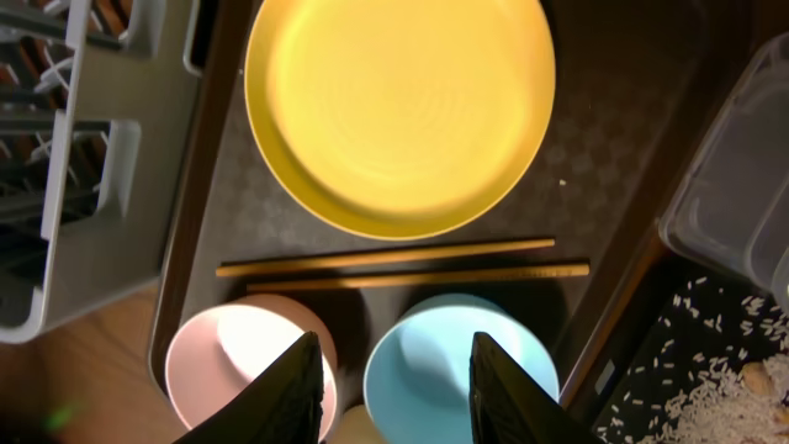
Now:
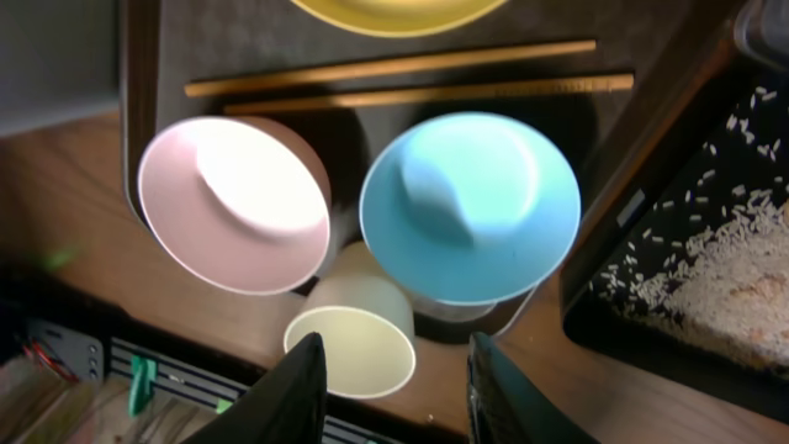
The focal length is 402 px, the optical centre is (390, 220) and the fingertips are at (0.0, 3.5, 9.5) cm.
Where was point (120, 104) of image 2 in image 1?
[159, 282]
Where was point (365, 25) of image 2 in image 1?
[369, 231]
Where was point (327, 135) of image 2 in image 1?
[335, 309]
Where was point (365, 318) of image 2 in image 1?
out of view
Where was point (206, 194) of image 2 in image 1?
[222, 359]
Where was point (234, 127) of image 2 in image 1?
[255, 312]
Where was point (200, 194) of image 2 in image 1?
[216, 359]
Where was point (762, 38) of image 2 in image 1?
[679, 239]
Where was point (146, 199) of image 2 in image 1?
[170, 368]
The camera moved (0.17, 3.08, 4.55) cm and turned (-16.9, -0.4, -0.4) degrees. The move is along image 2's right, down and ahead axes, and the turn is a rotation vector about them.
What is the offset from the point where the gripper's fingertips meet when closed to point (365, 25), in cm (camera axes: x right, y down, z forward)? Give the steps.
In image 1: (369, 231)
Lens distortion: small
Corrected for the turn = (369, 231) rotated by (16.9, 0.4, 0.4) degrees = (371, 110)
Shift in y = 110 − 25 = 85 px
Pixels from centre = 110 − 220 = -110 px
Depth = (focal length × move down − pixels from centre × move ahead) ÷ shift = (402 × 3.08 − (-110) × 4.55) ÷ 85 = (1238.16 − (-500.5)) ÷ 85 = 1738.66 ÷ 85 = 20.5 cm
Right of the camera = (x − centre x) × depth ÷ focal length = (365 − 390) × 20.5 ÷ 402 = -1.3 cm
Down from the camera = (y − centre y) × depth ÷ focal length = (25 − 220) × 20.5 ÷ 402 = -9.9 cm
Offset = (right, down, depth) − fingertips = (-1.3, -9.9, 20.5) − (0.0, 3.5, 9.5) = (-1.3, -13.4, 11.0) cm
Between the fingers? no
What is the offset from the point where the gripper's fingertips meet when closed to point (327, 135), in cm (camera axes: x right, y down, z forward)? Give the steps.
In image 1: (335, 309)
Lens distortion: small
Corrected for the turn = (335, 309) rotated by (16.9, 0.4, 0.4) degrees = (339, 189)
Shift in y = 189 − 135 = 54 px
Pixels from centre = 189 − 220 = -31 px
Depth = (focal length × move down − pixels from centre × move ahead) ÷ shift = (402 × 3.08 − (-31) × 4.55) ÷ 54 = (1238.16 − (-141.05)) ÷ 54 = 1379.21 ÷ 54 = 25.5 cm
Right of the camera = (x − centre x) × depth ÷ focal length = (327 − 390) × 25.5 ÷ 402 = -4.0 cm
Down from the camera = (y − centre y) × depth ÷ focal length = (135 − 220) × 25.5 ÷ 402 = -5.4 cm
Offset = (right, down, depth) − fingertips = (-4.0, -5.4, 25.5) − (0.0, 3.5, 9.5) = (-4.0, -8.9, 16.0) cm
Between the fingers? no
